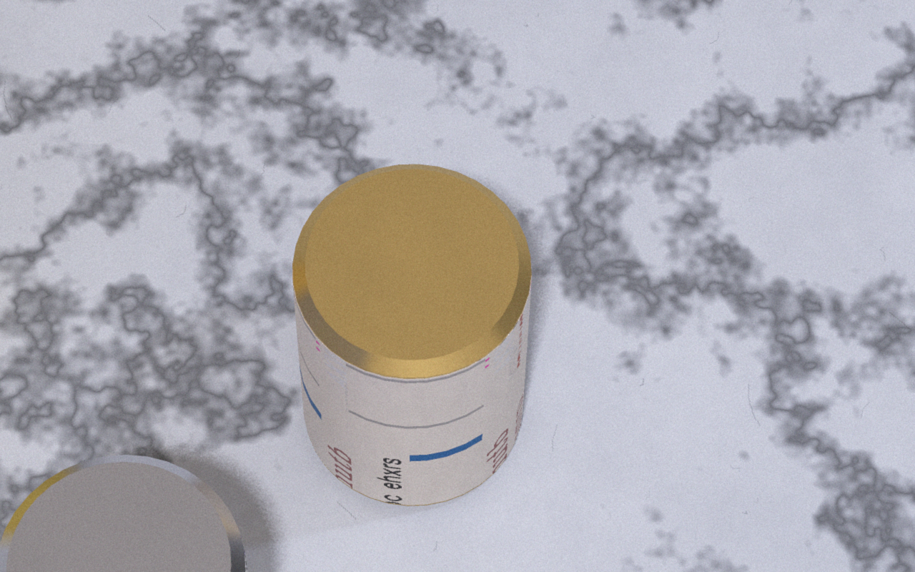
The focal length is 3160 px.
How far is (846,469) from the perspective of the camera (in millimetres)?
1063

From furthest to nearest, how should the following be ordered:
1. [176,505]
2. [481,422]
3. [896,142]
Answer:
[896,142]
[481,422]
[176,505]

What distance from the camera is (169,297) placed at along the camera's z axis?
1090 mm

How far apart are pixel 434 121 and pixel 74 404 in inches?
6.47

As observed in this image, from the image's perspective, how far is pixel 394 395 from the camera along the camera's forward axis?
972 mm

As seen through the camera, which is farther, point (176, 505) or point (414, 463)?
point (414, 463)

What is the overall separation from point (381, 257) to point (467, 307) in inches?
1.25

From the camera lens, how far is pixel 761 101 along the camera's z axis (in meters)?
1.13

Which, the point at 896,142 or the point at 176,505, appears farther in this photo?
the point at 896,142

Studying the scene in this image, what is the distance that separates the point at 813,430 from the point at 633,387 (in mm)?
63

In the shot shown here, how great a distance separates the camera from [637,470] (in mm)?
1062

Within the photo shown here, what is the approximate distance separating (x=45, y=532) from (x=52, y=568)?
12 mm

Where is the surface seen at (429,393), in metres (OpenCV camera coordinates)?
(-0.009, 0.033, 0.971)

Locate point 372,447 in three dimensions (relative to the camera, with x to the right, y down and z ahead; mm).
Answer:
(-27, 52, 1013)

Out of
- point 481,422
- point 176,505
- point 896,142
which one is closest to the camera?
point 176,505

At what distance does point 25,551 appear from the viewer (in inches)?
36.60

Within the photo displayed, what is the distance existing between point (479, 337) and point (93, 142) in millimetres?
216

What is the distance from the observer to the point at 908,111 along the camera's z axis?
112.5cm

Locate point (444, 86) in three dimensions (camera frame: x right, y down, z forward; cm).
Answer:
(-0.5, -7.1, 112.8)

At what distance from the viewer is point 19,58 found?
113.1 cm

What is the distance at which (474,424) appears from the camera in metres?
1.01

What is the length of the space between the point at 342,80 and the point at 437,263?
173mm
